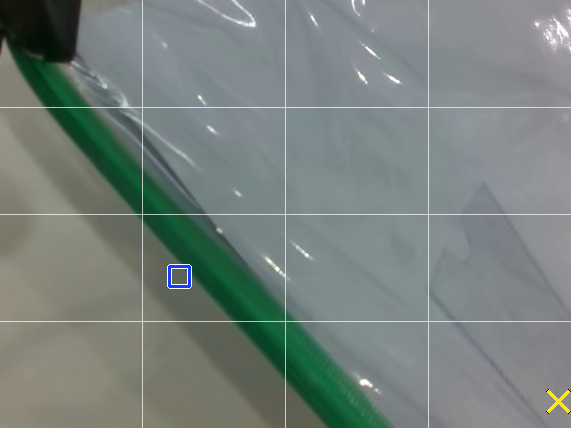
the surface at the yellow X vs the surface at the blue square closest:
The surface at the blue square
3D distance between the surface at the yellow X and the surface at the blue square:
136 mm
